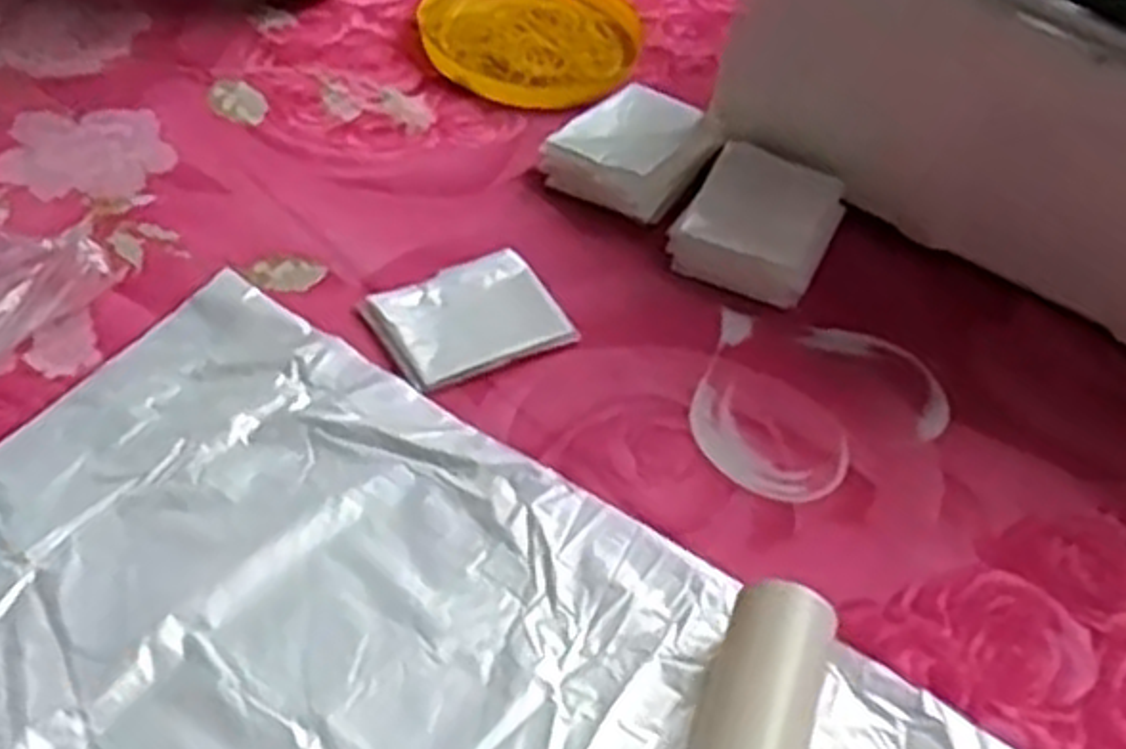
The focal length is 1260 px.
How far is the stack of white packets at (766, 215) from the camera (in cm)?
66.4
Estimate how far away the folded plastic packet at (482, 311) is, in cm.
60.4
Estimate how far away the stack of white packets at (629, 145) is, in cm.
68.2
